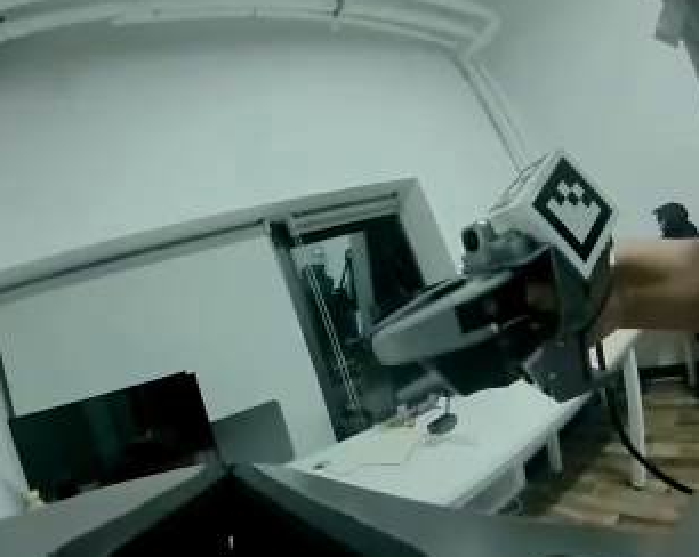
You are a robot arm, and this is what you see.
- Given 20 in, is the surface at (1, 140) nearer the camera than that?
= Nope
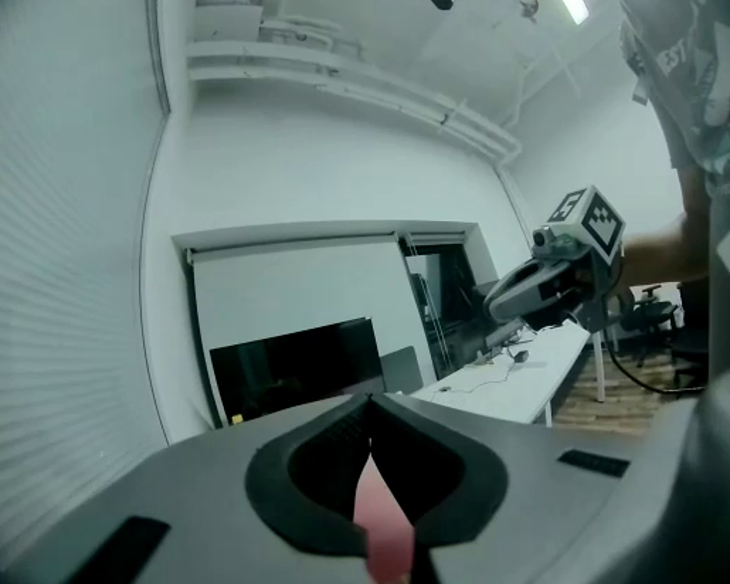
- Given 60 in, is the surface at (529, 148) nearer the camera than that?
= Nope
